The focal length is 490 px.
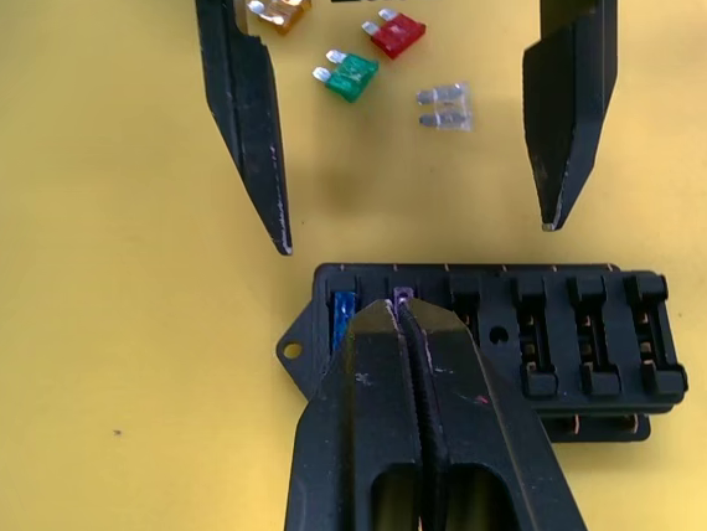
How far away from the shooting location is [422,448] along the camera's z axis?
61 mm

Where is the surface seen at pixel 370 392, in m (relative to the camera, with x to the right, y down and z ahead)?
(0.002, 0.017, 0.065)

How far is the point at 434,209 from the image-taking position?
159 millimetres

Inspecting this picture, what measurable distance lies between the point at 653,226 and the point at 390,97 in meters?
0.098

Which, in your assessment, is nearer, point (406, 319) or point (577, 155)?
point (406, 319)

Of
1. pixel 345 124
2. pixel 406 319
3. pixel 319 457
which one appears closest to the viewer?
pixel 319 457

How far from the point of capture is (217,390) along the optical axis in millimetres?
137

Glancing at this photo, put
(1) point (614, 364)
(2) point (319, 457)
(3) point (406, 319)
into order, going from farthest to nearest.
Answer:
(1) point (614, 364), (3) point (406, 319), (2) point (319, 457)

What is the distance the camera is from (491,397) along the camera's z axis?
2.59 inches

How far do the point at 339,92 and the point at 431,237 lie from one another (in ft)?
0.203

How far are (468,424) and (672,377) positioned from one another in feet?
0.261

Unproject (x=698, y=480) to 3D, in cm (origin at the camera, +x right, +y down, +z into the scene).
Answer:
(9.4, 5.8, 13.0)

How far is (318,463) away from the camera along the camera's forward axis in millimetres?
60

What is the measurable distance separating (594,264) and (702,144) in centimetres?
7.6

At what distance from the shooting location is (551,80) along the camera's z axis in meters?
0.128

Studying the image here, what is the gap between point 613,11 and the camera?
4.60 inches

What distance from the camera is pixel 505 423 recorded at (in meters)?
0.063

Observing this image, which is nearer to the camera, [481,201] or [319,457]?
[319,457]

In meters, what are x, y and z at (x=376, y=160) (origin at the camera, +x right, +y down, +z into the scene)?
(0.008, -0.035, 0.165)

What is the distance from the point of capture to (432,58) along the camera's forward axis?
7.14 inches

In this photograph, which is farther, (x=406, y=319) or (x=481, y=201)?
(x=481, y=201)

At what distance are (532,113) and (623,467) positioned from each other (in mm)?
101

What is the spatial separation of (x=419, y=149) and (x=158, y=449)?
0.404 ft
